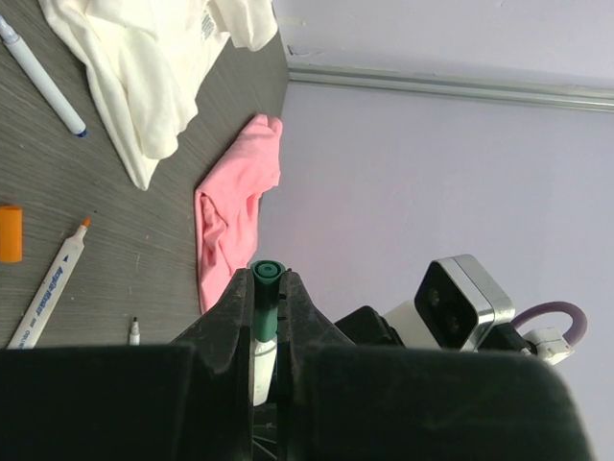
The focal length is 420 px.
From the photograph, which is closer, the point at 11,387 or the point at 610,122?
the point at 11,387

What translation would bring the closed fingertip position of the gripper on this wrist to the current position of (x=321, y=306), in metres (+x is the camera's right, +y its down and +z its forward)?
(0.041, 0.117, 0.594)

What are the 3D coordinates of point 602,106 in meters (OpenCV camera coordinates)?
(0.521, -0.220, 0.777)

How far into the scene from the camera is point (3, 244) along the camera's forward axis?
8.34 inches

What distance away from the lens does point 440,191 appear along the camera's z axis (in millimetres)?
773

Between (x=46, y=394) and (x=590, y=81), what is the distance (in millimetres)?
926

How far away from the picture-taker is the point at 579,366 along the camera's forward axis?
689 mm

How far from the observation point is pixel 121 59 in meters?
0.267

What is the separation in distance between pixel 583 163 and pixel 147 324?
0.767 m

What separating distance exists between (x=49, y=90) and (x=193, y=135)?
0.700 ft

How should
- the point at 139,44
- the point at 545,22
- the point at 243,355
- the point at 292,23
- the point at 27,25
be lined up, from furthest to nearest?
the point at 292,23 → the point at 545,22 → the point at 139,44 → the point at 27,25 → the point at 243,355

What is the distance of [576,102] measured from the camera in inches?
30.67

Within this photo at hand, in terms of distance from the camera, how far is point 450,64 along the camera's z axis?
768 mm

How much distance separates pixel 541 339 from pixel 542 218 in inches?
24.32

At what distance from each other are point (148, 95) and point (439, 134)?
62.6 cm

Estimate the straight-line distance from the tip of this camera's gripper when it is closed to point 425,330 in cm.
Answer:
12.6

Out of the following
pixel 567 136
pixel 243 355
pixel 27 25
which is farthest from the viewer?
pixel 567 136

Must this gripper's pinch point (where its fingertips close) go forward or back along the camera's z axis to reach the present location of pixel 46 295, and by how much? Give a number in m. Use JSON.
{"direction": "forward", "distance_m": 0.100}

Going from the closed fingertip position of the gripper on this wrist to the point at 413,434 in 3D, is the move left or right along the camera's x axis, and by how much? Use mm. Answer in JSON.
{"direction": "right", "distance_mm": 24}

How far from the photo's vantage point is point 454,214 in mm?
762

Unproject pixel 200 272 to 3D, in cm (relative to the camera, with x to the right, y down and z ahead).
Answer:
(-13.3, 5.2, 50.8)

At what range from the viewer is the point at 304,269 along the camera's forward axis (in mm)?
759

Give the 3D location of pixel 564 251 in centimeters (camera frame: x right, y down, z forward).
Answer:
(43.1, 3.5, 73.3)

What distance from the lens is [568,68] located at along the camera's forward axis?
28.84 inches

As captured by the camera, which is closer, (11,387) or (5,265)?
(11,387)

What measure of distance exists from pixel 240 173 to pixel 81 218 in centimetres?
26.6

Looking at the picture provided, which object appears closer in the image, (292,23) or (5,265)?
(5,265)
